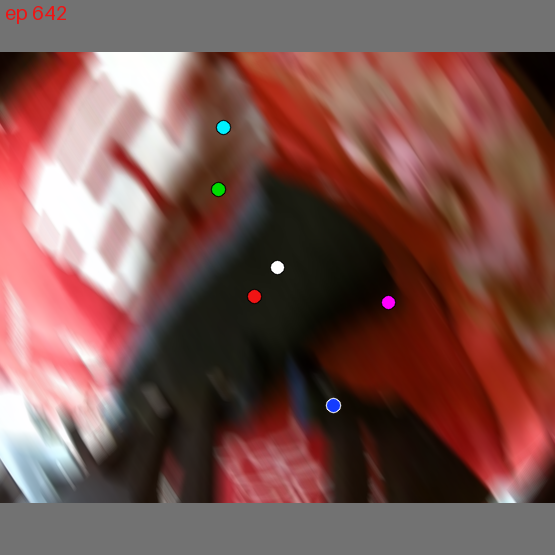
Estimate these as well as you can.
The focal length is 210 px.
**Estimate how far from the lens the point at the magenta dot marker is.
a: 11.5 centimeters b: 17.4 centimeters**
a: 11.5 centimeters

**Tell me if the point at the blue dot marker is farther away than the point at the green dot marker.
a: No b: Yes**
a: No

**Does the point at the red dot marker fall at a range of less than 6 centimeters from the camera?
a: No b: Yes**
a: No

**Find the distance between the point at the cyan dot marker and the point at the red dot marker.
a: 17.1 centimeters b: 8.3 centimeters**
a: 17.1 centimeters

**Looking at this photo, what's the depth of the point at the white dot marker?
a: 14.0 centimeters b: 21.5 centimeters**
a: 14.0 centimeters

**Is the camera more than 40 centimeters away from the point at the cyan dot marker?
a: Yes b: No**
b: No

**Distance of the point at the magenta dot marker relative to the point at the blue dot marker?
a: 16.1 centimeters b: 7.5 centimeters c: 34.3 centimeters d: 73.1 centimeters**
b: 7.5 centimeters

